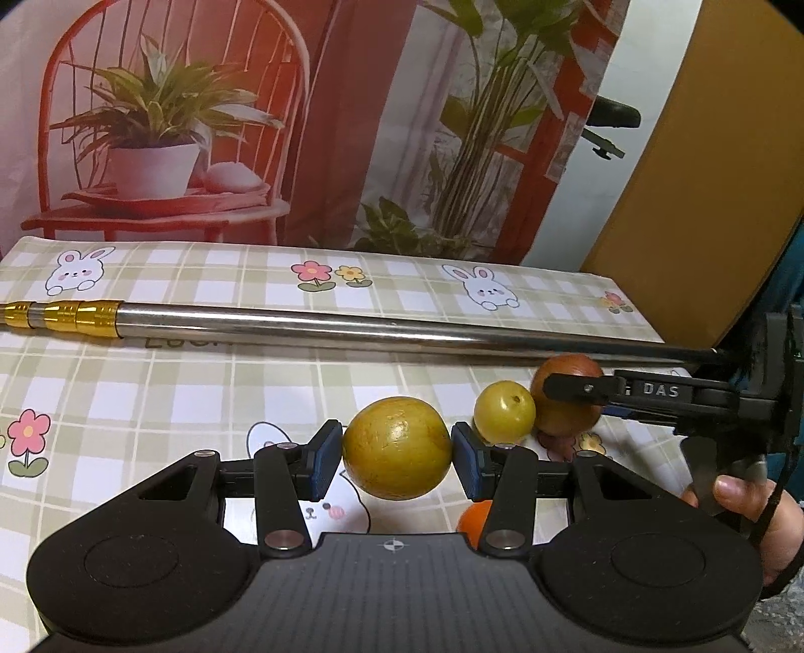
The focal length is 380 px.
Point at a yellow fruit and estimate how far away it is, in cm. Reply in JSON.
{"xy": [397, 445], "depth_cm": 12.7}
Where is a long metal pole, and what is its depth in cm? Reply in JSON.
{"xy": [93, 318], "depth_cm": 20.2}
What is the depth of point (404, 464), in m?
0.126
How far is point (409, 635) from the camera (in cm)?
3.9
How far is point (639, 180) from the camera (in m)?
0.469
